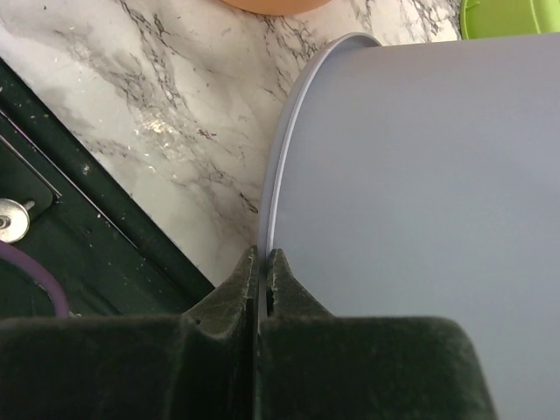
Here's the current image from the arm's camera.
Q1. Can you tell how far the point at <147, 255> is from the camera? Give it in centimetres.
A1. The camera is 26.2 cm from the point at <147, 255>.

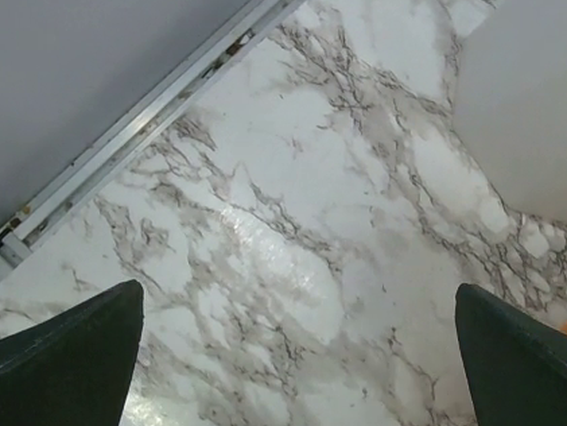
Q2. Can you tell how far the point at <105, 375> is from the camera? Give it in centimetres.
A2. The camera is 12.5 cm from the point at <105, 375>.

